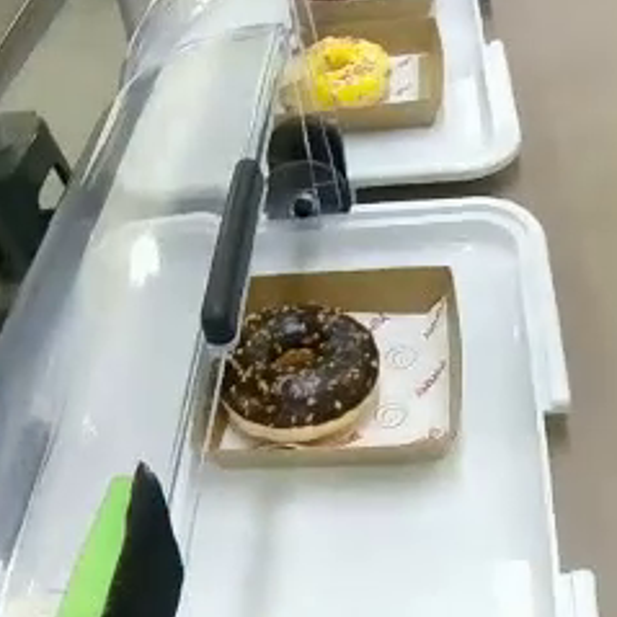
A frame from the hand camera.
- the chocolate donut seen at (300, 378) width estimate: 0.085 metres
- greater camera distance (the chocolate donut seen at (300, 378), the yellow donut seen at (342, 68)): The yellow donut
